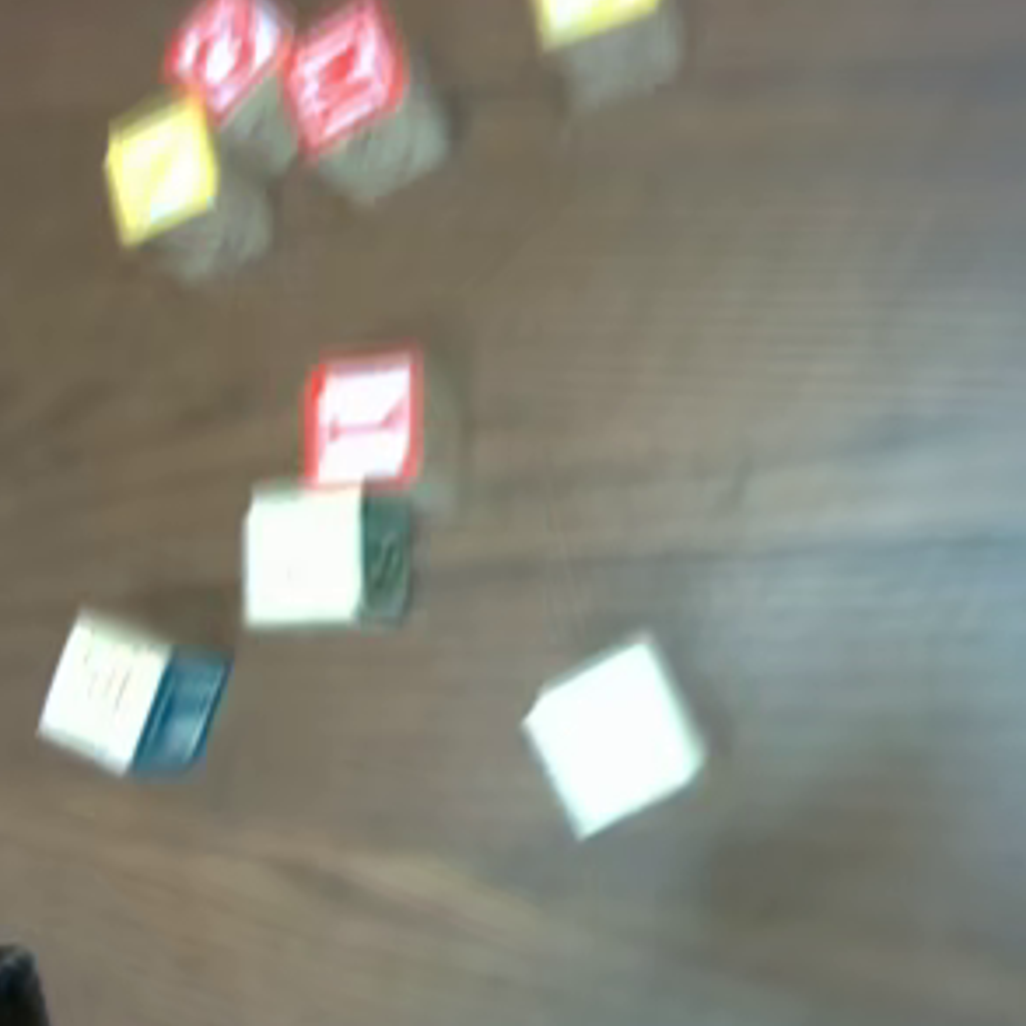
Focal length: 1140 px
I'm curious how wide the block @ <134, 695> is.
a: 0.104 meters
b: 0.064 meters
c: 0.025 meters
d: 0.040 meters
d
How far is the ladybug cube @ <229, 57> away from the red-bordered white cube @ <351, 64>?
a: 0.019 meters
b: 0.037 meters
b
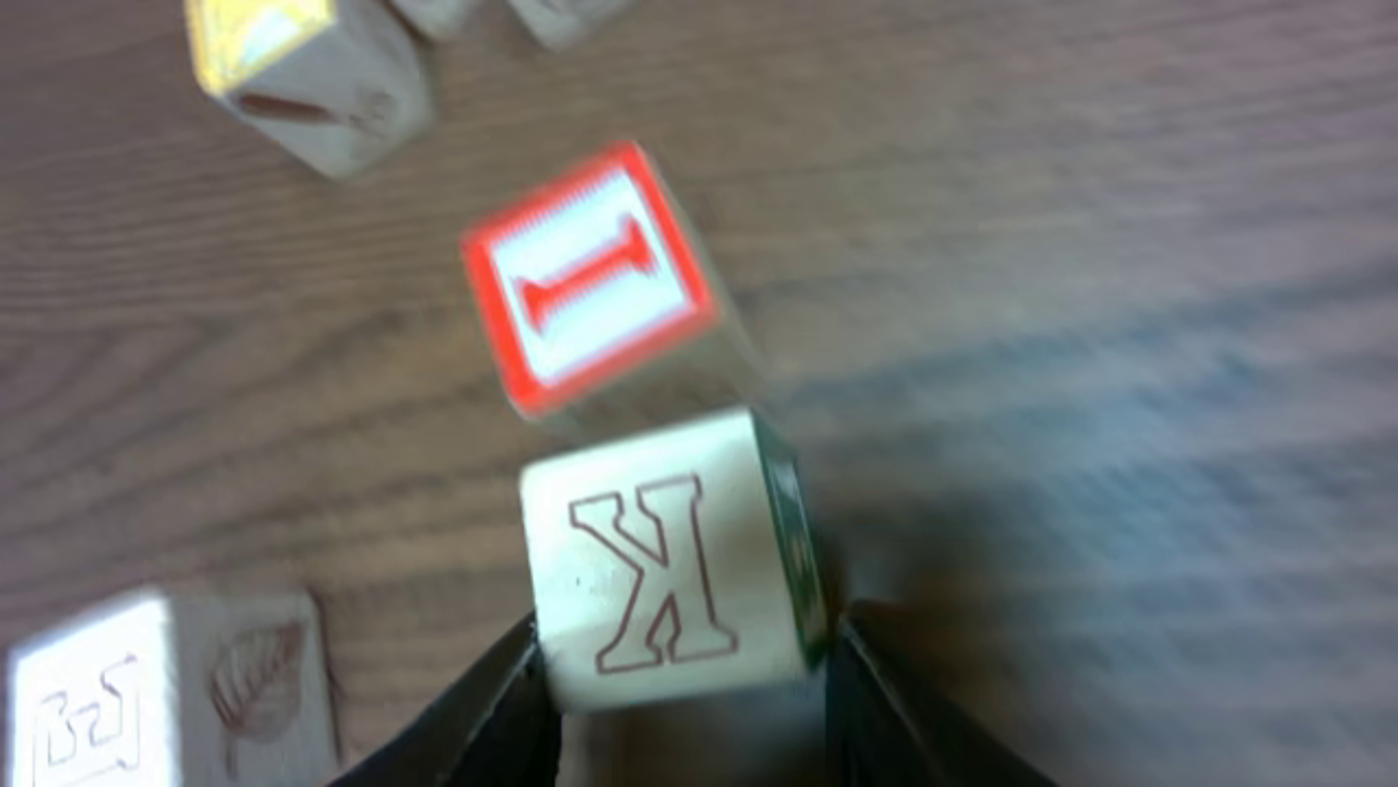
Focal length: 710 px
I'm curious how wide the red-bordered white cube @ <599, 296> is.
a: 0.030 meters
b: 0.020 meters
c: 0.045 meters
a
How far is the pale block @ <309, 64> away from the red-bordered white cube @ <599, 296>?
a: 0.183 meters
b: 0.086 meters
c: 0.019 meters
d: 0.040 meters
b
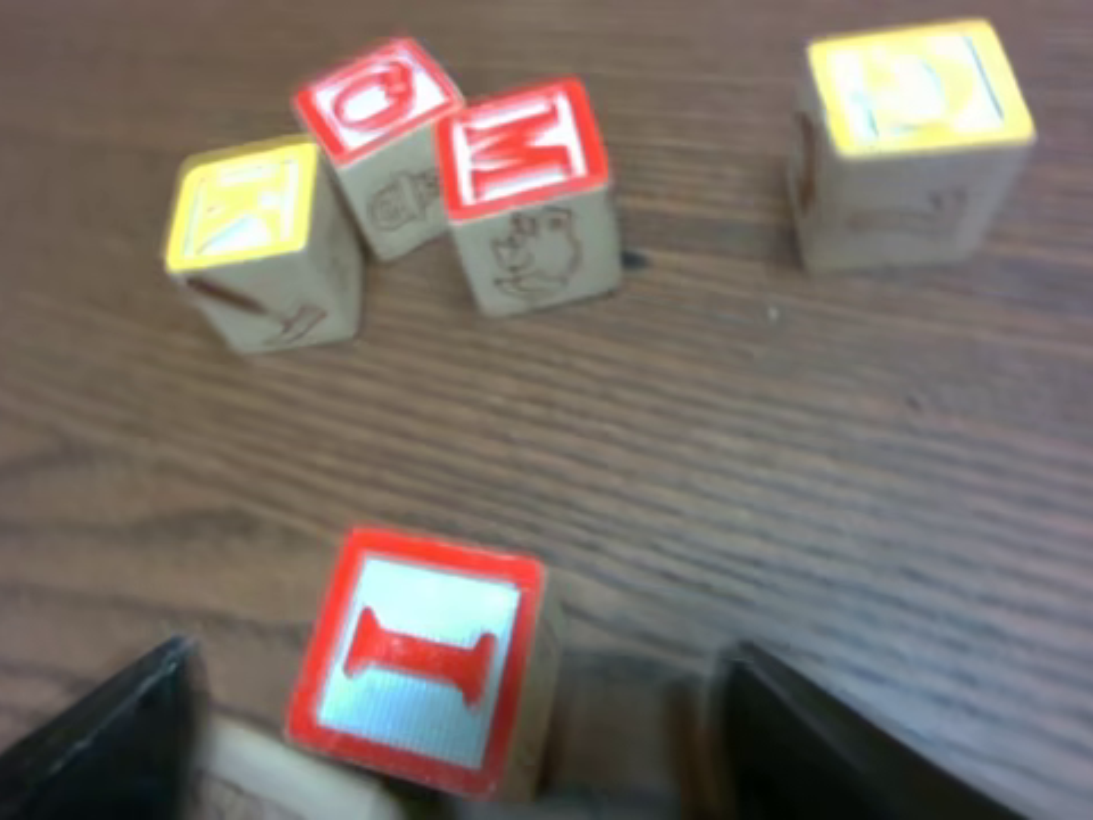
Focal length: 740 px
I'm curious how wide the pale block @ <263, 258> is.
a: 0.020 meters
b: 0.040 meters
b
How far is the red-bordered white cube @ <520, 146> away from the pale block @ <263, 258>?
a: 0.075 meters
b: 0.052 meters
b
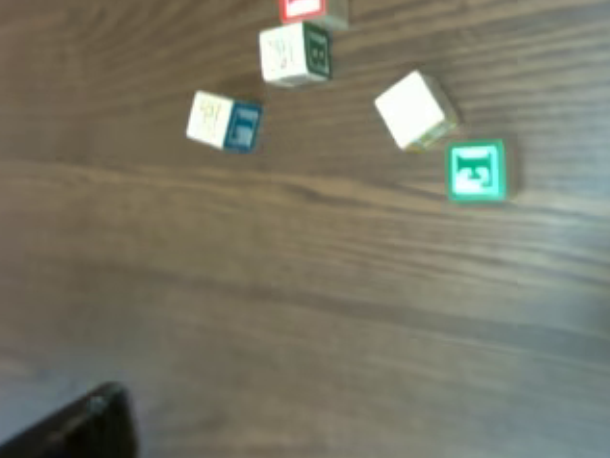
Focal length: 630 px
I'm curious how wide the green-faced cube @ <293, 45> is.
a: 0.041 meters
b: 0.251 meters
c: 0.075 meters
d: 0.137 meters
a
